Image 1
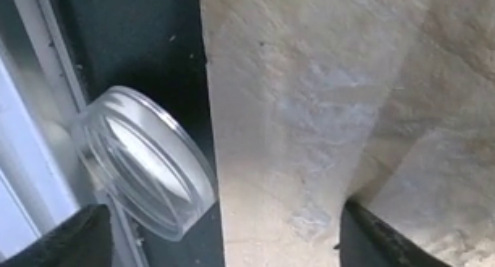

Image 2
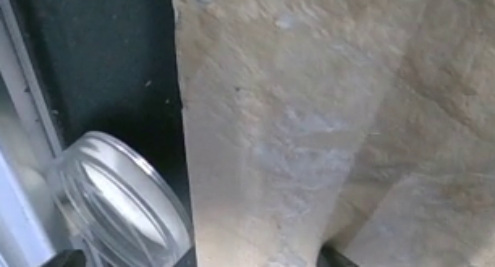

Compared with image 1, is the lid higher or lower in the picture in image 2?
lower

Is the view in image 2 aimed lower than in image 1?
no

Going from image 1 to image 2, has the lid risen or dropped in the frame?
dropped

